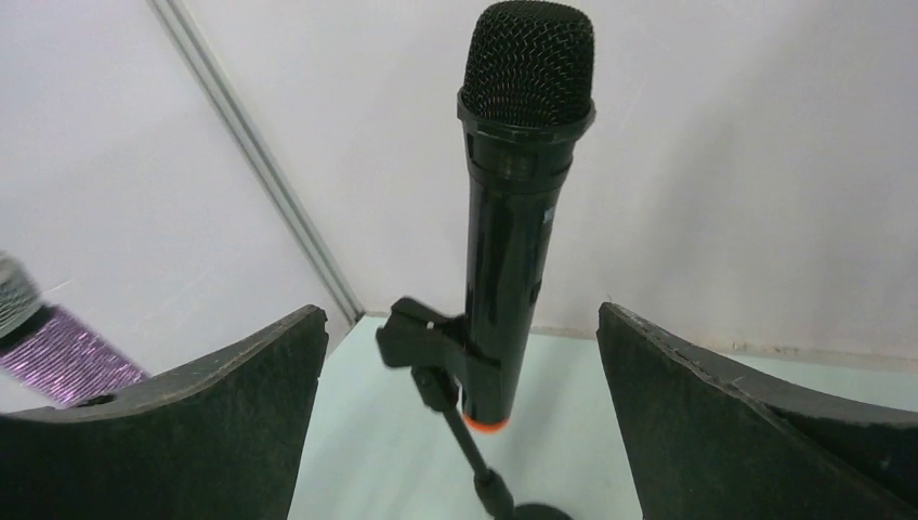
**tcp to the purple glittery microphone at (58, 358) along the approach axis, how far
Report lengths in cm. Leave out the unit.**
4.2

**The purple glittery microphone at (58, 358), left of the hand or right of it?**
left

